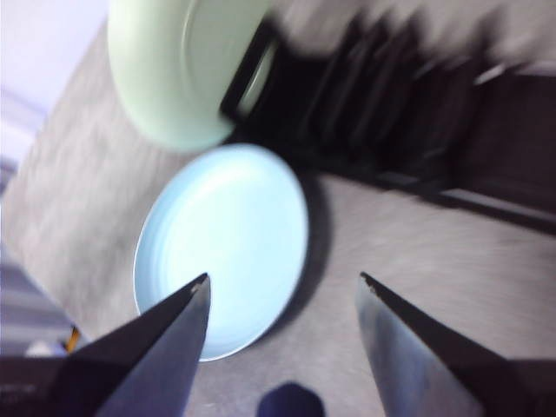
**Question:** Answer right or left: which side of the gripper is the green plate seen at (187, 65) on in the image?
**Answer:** left

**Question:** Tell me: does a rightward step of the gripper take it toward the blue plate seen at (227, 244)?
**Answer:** no

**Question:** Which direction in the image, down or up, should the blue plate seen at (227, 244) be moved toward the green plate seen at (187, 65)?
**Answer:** up

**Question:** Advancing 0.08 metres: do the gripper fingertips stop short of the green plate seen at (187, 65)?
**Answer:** yes

